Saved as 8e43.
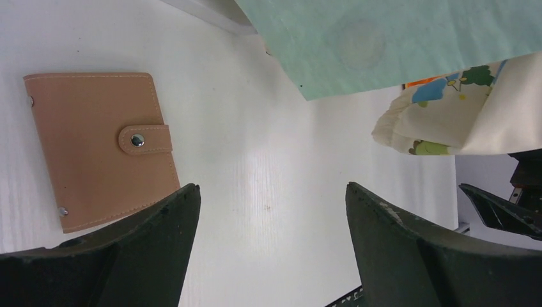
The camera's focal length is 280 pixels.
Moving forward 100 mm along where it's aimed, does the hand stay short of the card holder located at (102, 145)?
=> no
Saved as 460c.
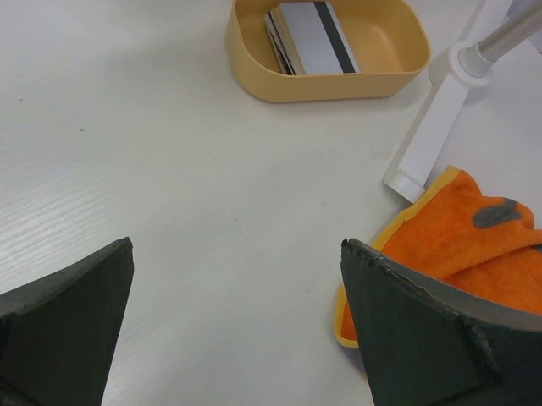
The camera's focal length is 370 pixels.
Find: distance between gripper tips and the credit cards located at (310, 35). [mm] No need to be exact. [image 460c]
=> approx 250 mm
